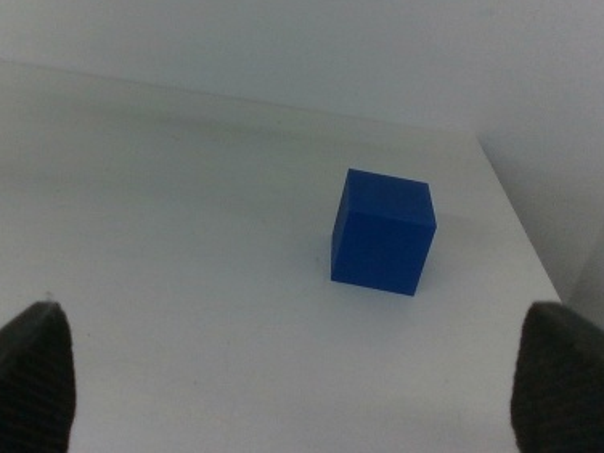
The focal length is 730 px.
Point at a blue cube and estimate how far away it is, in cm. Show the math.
Pixel: (384, 232)
Opposite edges: (373, 287), (395, 177)
Span in pixels = sqrt((395 - 373)^2 + (287 - 177)^2) = 112 px
True span ≈ 6.6 cm
Distance = focal length * true span / span in pixels = 730 * 6.6 / 112 = 43.0 cm
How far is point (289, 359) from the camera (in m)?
0.373
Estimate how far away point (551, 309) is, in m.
0.112
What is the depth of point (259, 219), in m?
0.480
